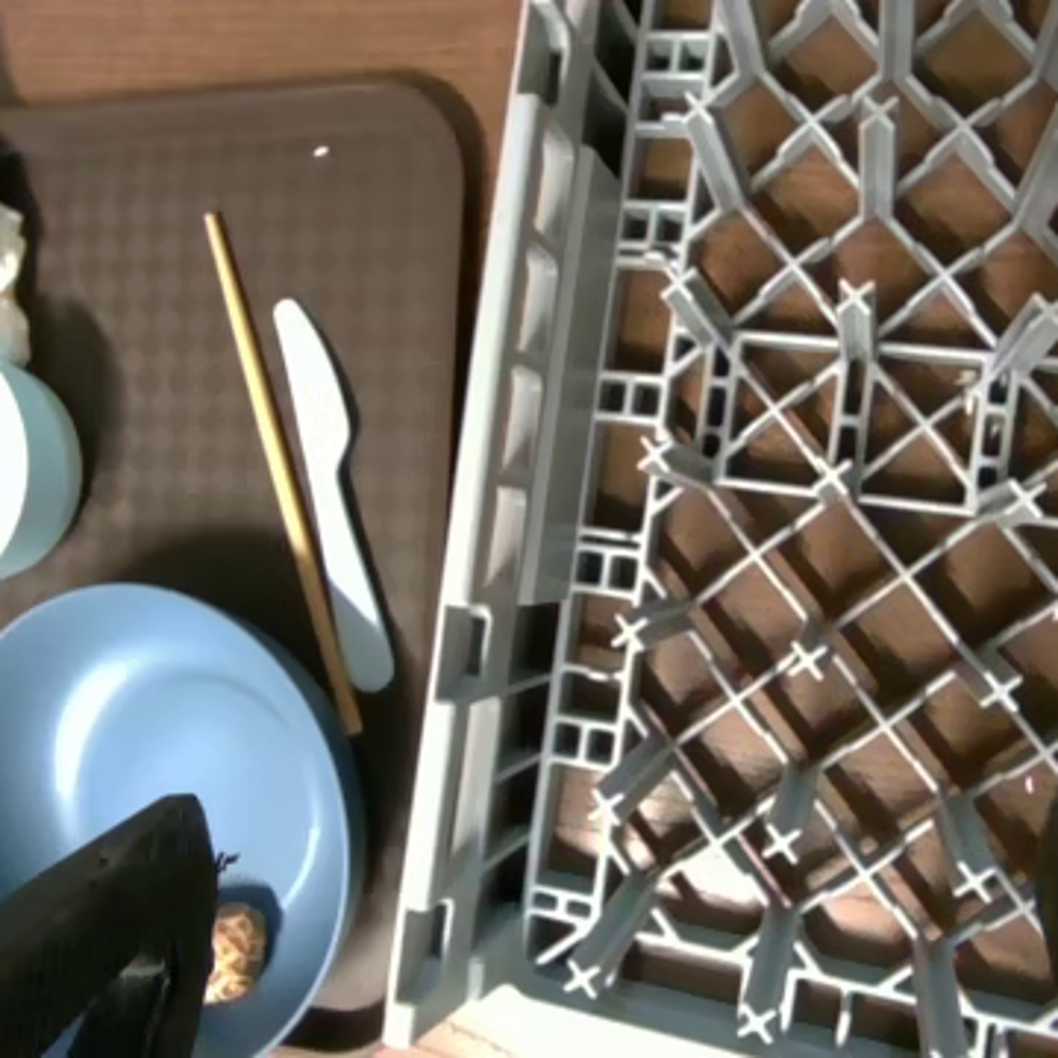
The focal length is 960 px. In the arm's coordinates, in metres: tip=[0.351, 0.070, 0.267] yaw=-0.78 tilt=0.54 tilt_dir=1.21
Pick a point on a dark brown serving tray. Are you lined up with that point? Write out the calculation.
Dark brown serving tray: at (321, 163)
Going straight down, the gripper lands at: (808, 663)
Gap right in the image ≈ -0.212 m
Gap up in the image ≈ 0.213 m
Image right, in the arm's axes = (cos(yaw), sin(yaw)) = (cos(-0.78), sin(-0.78)) = (0.711, -0.703)
Image up, in the arm's axes = (-sin(yaw), cos(yaw)) = (0.703, 0.711)
Move = gap right × image right + gap up × image up = -0.212 × (0.711, -0.703) + 0.213 × (0.703, 0.711) = (-0.001, 0.300) m
New position = tip + move = (0.351, 0.070) + (-0.001, 0.300) = (0.350, 0.370) m
Distance to move = √((-0.001)² + 0.300²) = 0.300 m
Lined up (within 0.02 m)? 0.300 ≥ 0.02, so no
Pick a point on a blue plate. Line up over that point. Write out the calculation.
Blue plate: at (124, 703)
Going straight down, the gripper lands at: (808, 663)
Gap right in the image ≈ -0.304 m
Gap up in the image ≈ -0.029 m
Image right, in the arm's axes = (cos(yaw), sin(yaw)) = (cos(-0.78), sin(-0.78)) = (0.711, -0.703)
Image up, in the arm's axes = (-sin(yaw), cos(yaw)) = (0.703, 0.711)
Move = gap right × image right + gap up × image up = -0.304 × (0.711, -0.703) + (-0.029) × (0.703, 0.711) = (-0.237, 0.193) m
New position = tip + move = (0.351, 0.070) + (-0.237, 0.193) = (0.114, 0.263) m
Distance to move = √((-0.237)² + 0.193²) = 0.306 m
Lined up to begin with (within 0.02 m)? 0.306 ≥ 0.02, so no
